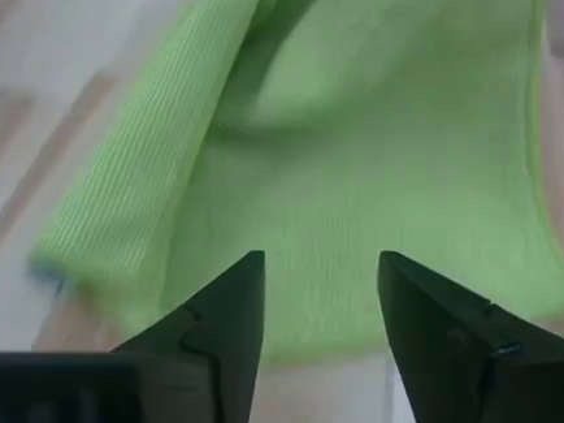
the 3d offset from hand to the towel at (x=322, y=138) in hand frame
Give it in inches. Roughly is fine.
right: 0 inches / up: 0 inches / forward: 4 inches
